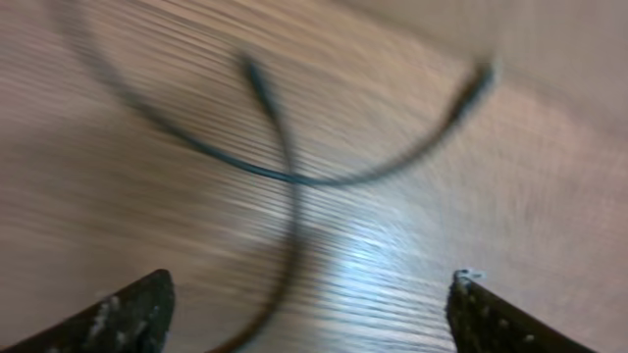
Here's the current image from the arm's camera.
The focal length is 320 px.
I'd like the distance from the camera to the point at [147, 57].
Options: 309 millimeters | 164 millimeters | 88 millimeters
164 millimeters
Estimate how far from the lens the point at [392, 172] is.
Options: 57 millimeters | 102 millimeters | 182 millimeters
182 millimeters
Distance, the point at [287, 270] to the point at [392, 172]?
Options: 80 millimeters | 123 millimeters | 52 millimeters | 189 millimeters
80 millimeters
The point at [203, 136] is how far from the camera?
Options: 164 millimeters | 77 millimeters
164 millimeters
